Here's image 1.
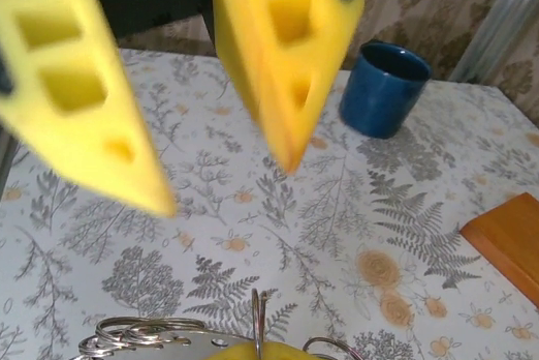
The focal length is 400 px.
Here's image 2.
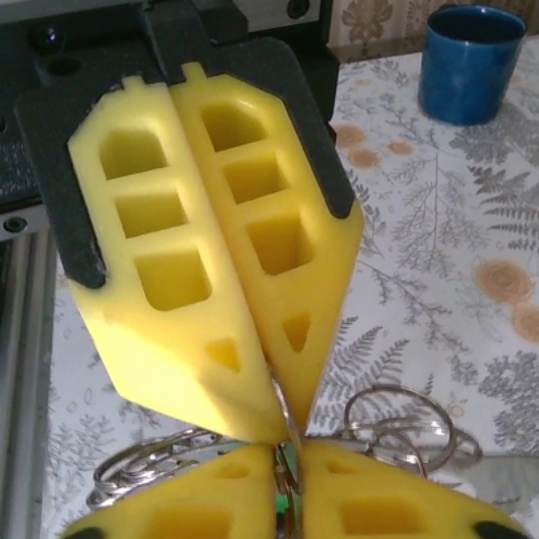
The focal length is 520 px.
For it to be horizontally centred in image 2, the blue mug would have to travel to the left.
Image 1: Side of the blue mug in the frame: right.
